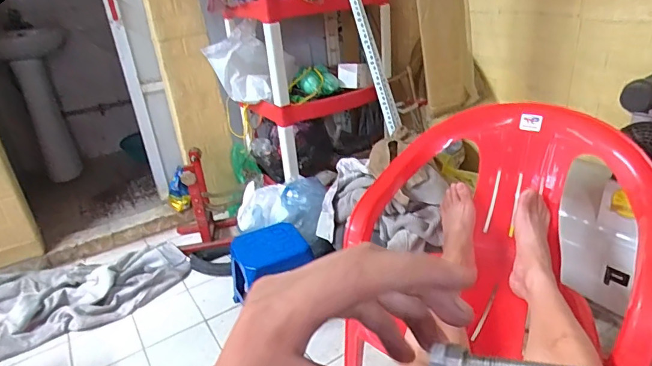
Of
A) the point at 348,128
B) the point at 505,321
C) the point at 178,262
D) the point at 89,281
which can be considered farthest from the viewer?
the point at 348,128

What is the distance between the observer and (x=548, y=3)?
124.0 centimetres

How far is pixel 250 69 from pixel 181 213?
0.687m

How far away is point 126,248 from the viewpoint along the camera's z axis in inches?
66.43

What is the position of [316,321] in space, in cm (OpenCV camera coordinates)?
(-0.4, 5.4, 17.0)

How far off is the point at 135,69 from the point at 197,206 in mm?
523

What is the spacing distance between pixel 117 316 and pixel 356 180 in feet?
2.873

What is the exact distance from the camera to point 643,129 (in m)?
0.871

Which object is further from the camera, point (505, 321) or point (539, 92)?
point (539, 92)

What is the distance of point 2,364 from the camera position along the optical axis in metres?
1.233

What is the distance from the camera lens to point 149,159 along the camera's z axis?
171.9 cm

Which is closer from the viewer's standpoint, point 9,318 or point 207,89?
point 9,318

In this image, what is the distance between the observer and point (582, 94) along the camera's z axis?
1.245 meters

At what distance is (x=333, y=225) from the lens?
136.1 cm

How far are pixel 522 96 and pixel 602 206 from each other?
0.511 metres

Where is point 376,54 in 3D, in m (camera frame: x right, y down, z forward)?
(0.163, -0.418, 1.426)

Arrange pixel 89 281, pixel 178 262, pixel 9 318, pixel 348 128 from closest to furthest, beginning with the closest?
pixel 9 318, pixel 89 281, pixel 178 262, pixel 348 128

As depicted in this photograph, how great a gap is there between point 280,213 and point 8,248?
924mm

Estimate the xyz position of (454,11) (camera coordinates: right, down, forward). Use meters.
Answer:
(0.330, -0.443, 1.131)

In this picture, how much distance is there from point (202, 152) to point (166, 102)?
9.43 inches

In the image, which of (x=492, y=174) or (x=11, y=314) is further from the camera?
(x=11, y=314)

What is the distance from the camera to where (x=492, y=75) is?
1453 millimetres

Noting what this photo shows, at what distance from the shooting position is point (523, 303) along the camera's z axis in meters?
0.875
